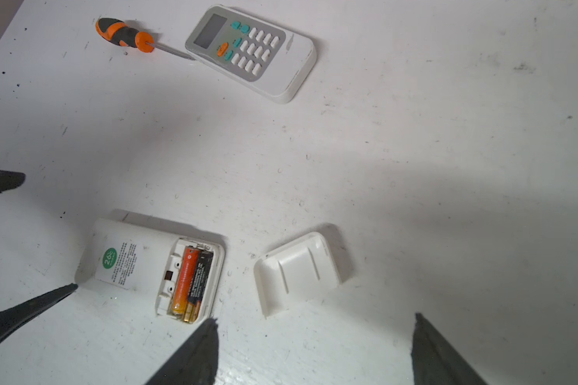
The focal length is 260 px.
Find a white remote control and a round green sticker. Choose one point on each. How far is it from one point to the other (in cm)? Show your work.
White remote control: at (264, 55), depth ≈ 21.9 cm
Round green sticker: at (110, 255), depth ≈ 20.8 cm
Difference in the image plane ≈ 19.4 cm
Depth difference = 21.9 - 20.8 = 1.1 cm
Straight-line distance = √(difference in the image plane² + depth difference²) = √(19.4² + 1.1²) = 19.4 cm
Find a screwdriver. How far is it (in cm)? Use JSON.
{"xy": [113, 30], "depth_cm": 29.0}
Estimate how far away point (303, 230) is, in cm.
18.6
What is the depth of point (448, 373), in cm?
6.9
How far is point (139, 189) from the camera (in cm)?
24.3
